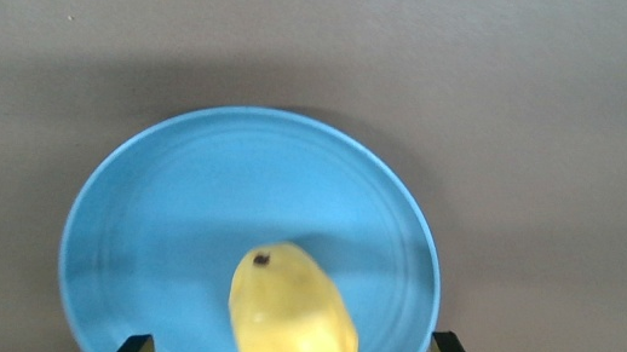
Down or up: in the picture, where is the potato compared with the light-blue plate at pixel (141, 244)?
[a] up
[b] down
[b]
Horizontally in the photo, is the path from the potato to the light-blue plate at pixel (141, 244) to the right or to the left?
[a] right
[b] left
[b]
